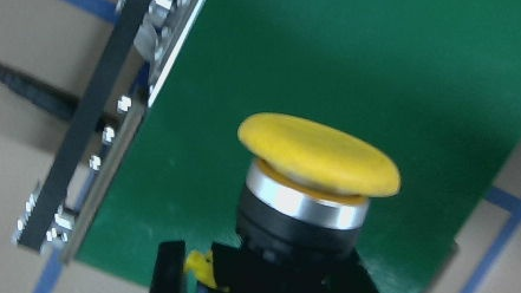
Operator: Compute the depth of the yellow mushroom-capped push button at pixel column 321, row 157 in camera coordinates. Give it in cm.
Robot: I'd say 12.5 cm.
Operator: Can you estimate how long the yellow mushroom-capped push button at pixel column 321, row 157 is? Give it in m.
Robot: I make the yellow mushroom-capped push button at pixel column 321, row 157 about 0.040 m.
